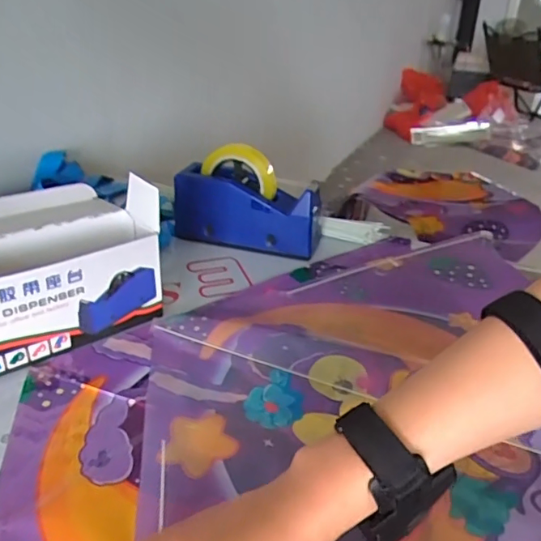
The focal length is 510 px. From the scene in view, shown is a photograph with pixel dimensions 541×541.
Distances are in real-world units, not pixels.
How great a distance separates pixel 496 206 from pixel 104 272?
2.615 feet

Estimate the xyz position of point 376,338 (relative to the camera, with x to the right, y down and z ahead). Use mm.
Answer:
(116, 74, 555)

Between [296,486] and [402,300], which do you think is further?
[402,300]

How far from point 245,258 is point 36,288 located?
12.75 inches

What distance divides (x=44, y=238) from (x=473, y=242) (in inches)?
23.46

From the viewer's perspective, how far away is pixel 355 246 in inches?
30.63

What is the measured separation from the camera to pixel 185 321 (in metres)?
0.560

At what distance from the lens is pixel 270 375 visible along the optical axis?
1.627 ft

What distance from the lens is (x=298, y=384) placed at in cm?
48.5

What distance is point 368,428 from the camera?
0.291m

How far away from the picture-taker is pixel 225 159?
714 mm

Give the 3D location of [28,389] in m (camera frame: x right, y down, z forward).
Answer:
(-0.223, 0.110, 0.471)

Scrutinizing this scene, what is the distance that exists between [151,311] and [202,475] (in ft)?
0.721

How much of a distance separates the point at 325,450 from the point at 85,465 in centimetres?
20.6

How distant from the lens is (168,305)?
0.597 meters

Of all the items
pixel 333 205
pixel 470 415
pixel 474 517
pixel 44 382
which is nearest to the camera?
pixel 470 415

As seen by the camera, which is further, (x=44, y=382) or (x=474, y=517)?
(x=44, y=382)

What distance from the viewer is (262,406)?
1.493ft

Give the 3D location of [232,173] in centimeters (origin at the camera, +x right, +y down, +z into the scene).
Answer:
(-5.4, -13.5, 71.3)

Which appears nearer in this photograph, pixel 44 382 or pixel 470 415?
pixel 470 415

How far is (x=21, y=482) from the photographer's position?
381mm

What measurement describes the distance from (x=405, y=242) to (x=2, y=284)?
1.762 ft

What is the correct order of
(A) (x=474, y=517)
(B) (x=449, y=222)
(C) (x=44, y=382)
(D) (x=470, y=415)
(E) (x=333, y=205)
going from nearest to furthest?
(D) (x=470, y=415) → (A) (x=474, y=517) → (C) (x=44, y=382) → (B) (x=449, y=222) → (E) (x=333, y=205)
